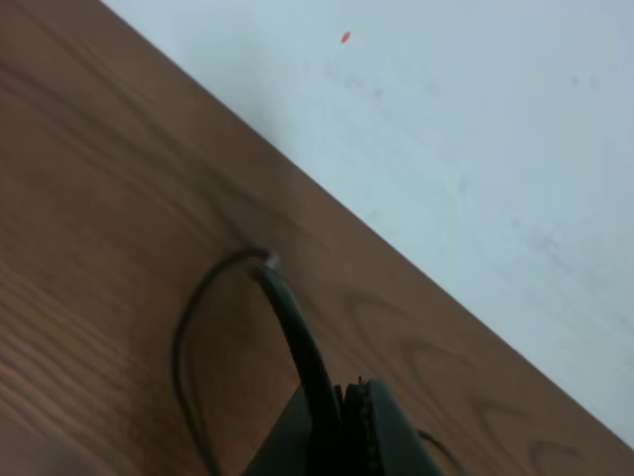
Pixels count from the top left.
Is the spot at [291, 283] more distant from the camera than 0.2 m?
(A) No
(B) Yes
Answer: B
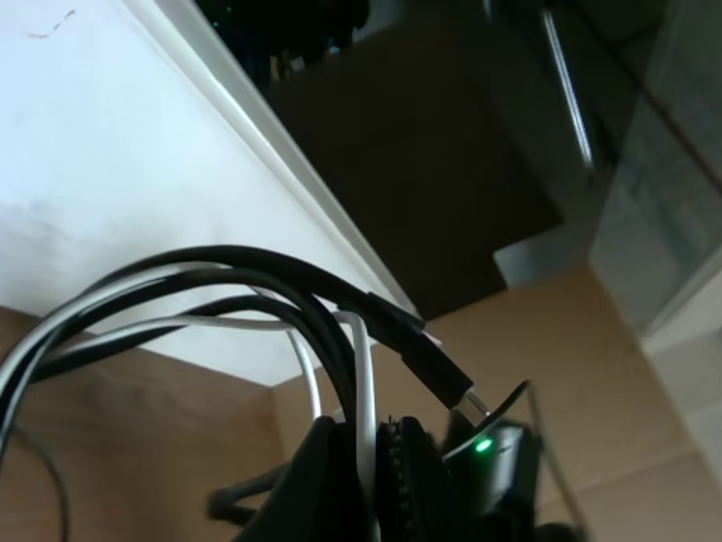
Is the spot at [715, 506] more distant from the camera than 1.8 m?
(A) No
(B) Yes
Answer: A
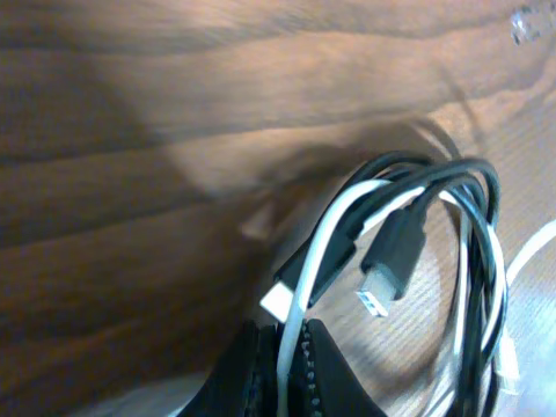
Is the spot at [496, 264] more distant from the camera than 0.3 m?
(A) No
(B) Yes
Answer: A
